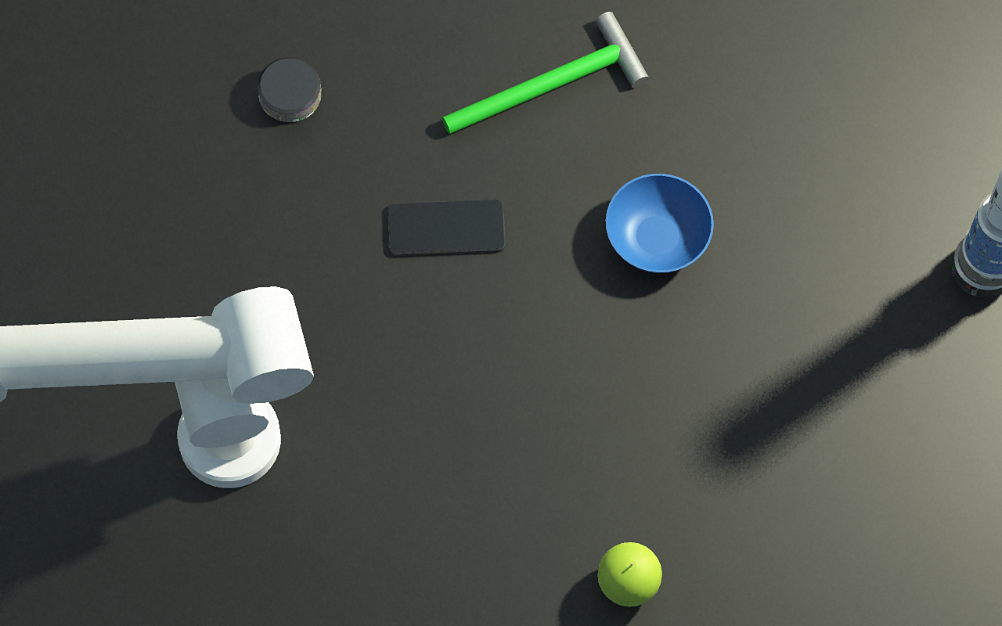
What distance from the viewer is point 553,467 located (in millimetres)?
3780

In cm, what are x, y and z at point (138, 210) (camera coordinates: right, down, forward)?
(-48.4, -13.7, 391.0)

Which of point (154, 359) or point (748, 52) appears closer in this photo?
point (154, 359)

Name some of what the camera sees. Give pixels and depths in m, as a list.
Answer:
- can [290,89]: 3.941 m
- bowl [659,223]: 3.908 m

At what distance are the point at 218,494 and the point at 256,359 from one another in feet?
1.168

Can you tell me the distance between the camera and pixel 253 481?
3762mm

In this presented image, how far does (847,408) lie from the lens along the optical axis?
3816 mm

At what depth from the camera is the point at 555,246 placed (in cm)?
389.8

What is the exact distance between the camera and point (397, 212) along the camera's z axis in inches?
153.72

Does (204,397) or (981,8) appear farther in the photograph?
(981,8)

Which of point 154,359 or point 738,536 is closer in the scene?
point 154,359

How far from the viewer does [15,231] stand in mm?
3896

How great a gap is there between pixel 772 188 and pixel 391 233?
20.28 inches

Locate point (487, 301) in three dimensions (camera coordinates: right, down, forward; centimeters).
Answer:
(-1.8, -1.5, 386.6)

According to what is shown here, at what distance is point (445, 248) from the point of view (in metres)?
3.886

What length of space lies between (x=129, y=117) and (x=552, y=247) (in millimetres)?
602

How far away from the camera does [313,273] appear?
387.9 centimetres

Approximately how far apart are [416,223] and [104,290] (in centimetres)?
42.2
